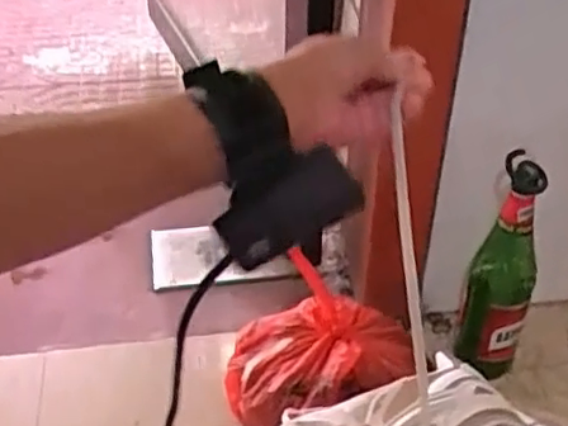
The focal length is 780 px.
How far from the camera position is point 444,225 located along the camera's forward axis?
988 millimetres

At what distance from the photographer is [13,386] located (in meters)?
0.886

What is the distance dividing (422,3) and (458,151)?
181 mm

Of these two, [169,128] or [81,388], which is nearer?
[169,128]

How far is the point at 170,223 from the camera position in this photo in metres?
1.066

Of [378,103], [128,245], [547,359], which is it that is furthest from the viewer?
[128,245]

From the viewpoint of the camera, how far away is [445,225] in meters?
0.988

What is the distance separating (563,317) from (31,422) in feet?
2.174

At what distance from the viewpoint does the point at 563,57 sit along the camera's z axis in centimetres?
91.0

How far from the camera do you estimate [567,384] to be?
37.13 inches

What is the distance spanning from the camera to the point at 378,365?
82.7 centimetres

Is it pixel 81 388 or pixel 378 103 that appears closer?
pixel 378 103

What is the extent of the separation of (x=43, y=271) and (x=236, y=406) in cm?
34.4

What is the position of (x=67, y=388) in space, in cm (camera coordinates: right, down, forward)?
(-24.6, 20.0, 88.5)

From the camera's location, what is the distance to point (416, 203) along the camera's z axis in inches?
38.36

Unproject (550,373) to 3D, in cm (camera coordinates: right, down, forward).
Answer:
(32.2, 19.3, 94.7)

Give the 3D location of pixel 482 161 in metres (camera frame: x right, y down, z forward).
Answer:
(0.239, -0.062, 0.946)

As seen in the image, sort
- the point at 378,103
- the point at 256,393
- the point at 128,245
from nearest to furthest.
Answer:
1. the point at 378,103
2. the point at 256,393
3. the point at 128,245

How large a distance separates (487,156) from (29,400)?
0.601m

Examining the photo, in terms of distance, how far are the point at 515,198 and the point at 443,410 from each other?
0.994 ft

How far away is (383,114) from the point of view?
50.6 centimetres

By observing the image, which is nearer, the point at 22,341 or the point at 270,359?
the point at 270,359

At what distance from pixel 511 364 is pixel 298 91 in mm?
595
